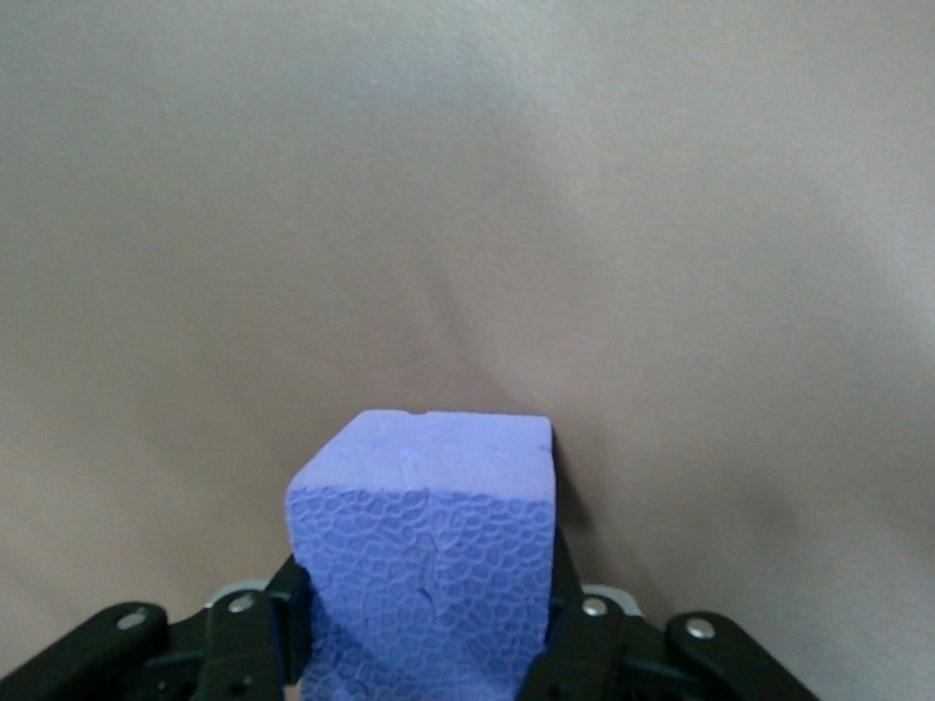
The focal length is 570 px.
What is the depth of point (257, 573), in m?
0.195
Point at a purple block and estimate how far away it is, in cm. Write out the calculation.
Position in the image: (420, 517)
Opposite edges: (295, 555), (551, 555)
Apparent size = 551 - 295 = 256 px
True size: about 5.7 cm
Distance from the camera = focal length * true size / apparent size = 570 * 5.7 / 256 = 12.7 cm
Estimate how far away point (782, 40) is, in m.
0.147
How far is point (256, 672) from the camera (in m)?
0.087
